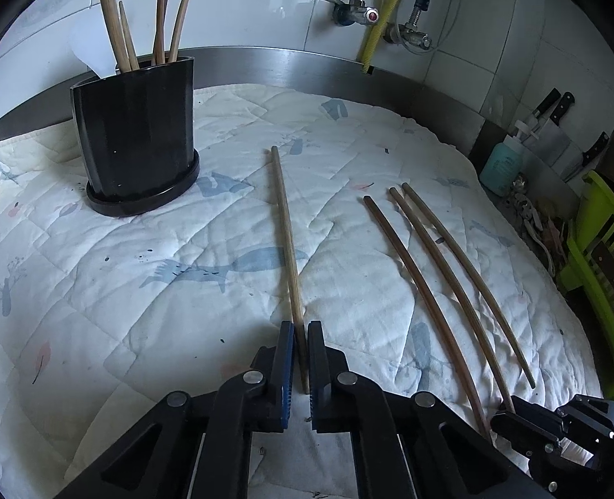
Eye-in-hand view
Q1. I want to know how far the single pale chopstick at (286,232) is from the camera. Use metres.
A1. about 0.172 meters

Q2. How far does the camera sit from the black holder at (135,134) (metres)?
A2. about 0.127 meters

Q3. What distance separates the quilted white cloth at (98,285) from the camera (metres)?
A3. about 0.115 meters

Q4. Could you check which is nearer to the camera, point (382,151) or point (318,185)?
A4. point (318,185)

